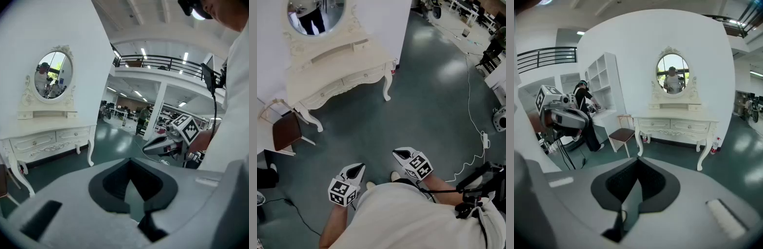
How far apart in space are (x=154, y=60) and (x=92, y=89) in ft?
11.33

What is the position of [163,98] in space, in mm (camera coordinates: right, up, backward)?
(1555, 1074, -2643)

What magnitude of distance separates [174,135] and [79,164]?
1381mm

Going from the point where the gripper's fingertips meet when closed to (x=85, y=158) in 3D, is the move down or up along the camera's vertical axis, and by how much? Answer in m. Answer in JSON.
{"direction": "down", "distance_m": 0.582}

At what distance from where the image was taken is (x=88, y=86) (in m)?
1.05

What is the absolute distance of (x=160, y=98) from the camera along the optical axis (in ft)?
8.84

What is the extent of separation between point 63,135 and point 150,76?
3487mm

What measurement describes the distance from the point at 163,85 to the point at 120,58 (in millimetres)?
2889

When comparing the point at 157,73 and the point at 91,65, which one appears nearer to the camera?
the point at 91,65

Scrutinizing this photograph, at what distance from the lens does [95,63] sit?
95.0 centimetres

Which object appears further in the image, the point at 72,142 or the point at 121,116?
the point at 121,116

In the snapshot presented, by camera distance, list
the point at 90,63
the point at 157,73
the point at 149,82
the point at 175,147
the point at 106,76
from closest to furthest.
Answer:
the point at 175,147
the point at 90,63
the point at 106,76
the point at 157,73
the point at 149,82

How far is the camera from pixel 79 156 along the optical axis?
1197mm

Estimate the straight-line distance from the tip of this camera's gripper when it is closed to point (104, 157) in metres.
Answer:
1.54

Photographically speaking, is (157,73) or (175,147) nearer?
(175,147)

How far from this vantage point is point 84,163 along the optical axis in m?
1.10

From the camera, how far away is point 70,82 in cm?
75.6

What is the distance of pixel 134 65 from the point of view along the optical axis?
3221 millimetres

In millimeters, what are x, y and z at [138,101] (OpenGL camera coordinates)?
(1127, 1868, -5551)

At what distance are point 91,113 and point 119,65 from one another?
3.77m

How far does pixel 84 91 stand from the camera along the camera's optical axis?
1.03m

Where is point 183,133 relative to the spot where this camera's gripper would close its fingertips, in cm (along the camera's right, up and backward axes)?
(15.3, 2.7, -6.2)

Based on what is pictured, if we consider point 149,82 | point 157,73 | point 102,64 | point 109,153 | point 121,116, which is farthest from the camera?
point 121,116

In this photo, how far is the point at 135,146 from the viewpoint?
92.25 inches

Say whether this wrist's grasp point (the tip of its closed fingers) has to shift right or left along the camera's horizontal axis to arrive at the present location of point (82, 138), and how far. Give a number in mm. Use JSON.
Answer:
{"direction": "left", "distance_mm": 510}

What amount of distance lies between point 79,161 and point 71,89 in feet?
3.74

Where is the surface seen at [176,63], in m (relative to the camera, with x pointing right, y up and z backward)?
(2.205, 2.656, -2.160)
